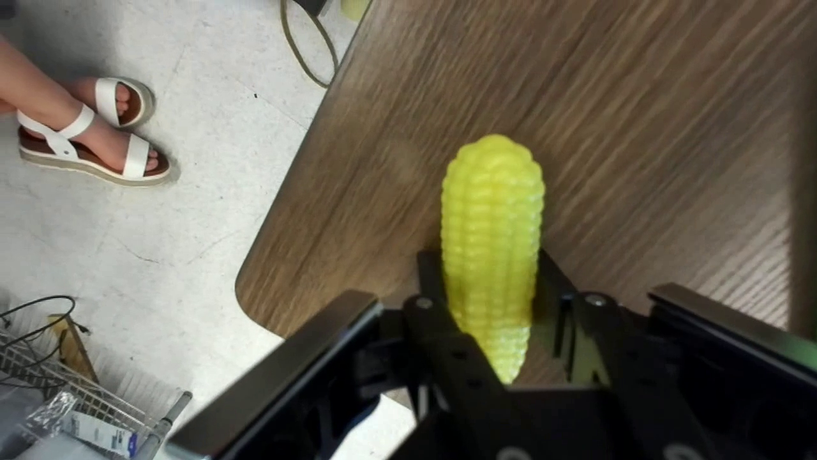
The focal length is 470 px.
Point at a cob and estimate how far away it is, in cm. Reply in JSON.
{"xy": [491, 218], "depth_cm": 14.8}
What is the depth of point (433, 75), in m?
0.161
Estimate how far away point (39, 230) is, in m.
1.103
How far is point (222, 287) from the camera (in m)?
1.101
